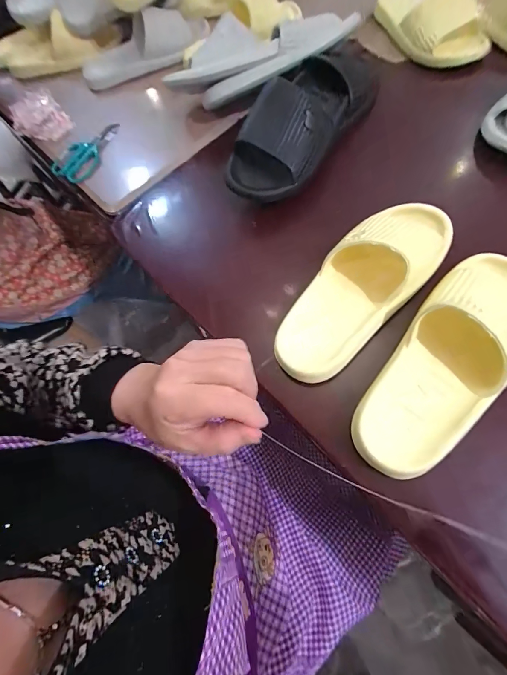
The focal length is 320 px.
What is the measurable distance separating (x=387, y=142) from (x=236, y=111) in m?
0.268

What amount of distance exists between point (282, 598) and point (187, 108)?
0.820 m

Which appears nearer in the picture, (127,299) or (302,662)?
(302,662)

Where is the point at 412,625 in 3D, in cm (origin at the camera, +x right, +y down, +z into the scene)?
(43.0, 78.2, 86.3)

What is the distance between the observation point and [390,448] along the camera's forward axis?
0.995 feet

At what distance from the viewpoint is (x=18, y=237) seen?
31.42 inches

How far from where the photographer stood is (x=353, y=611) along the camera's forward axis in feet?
1.385

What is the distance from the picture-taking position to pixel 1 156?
1120 millimetres

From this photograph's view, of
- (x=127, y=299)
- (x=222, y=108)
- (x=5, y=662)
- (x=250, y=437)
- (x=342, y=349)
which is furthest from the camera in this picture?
(x=127, y=299)

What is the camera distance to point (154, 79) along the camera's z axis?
671 mm

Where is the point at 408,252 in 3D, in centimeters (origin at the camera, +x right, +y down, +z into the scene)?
(18.0, -9.9, 36.9)

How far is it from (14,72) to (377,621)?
1670 mm

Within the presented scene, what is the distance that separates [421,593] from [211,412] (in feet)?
3.524

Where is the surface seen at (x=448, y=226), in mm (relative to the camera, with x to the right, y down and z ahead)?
(238, -136, 387)

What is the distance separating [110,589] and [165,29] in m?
0.942

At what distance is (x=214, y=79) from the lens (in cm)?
50.4

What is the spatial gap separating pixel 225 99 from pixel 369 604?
2.638 feet

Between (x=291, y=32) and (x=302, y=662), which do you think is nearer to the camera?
(x=302, y=662)

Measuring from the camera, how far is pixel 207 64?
49.4 cm

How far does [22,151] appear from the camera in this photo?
113.8cm

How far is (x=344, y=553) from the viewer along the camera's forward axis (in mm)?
465

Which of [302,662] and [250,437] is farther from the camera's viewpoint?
[302,662]

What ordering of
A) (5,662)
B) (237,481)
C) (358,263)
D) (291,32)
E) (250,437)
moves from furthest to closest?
(291,32) → (237,481) → (358,263) → (250,437) → (5,662)
